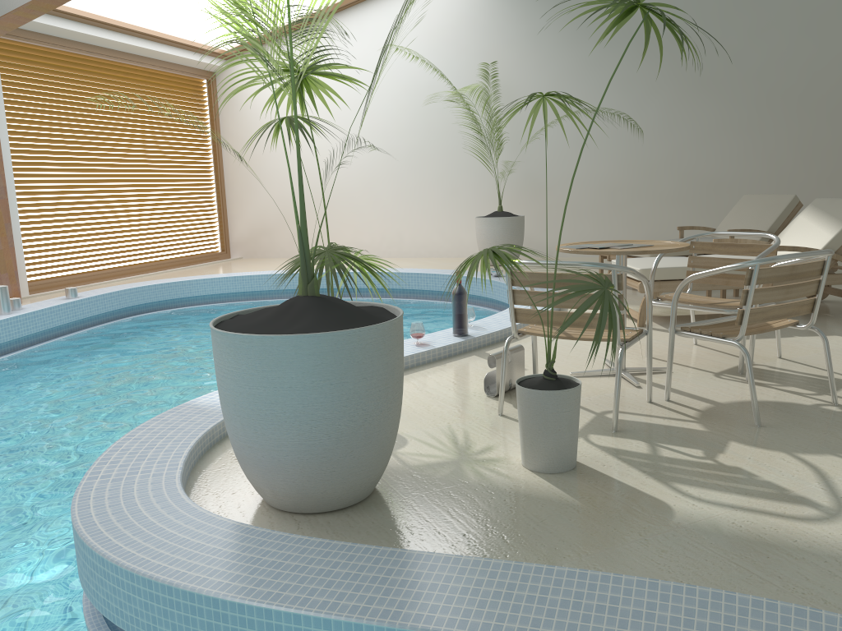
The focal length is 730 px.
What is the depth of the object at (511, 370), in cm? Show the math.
Edges: (497, 348), (497, 396)
True size: about 25.0 cm
Size in pixels = 396 - 348 = 48 px
Distance from the camera = focal length * true size / size in pixels = 730 * 25.0 / 48 = 380.2 cm
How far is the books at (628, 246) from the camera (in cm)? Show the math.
Edges: (608, 247), (653, 245)
True size: about 23.8 cm
Size in pixels = sqrt((653 - 608)^2 + (247 - 245)^2) = 45 px
Distance from the camera = focal length * true size / size in pixels = 730 * 23.8 / 45 = 386.1 cm
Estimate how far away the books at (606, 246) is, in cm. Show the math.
Edges: (580, 247), (633, 246)
True size: about 28.2 cm
Size in pixels = sqrt((633 - 580)^2 + (247 - 246)^2) = 53 px
Distance from the camera = focal length * true size / size in pixels = 730 * 28.2 / 53 = 388.4 cm
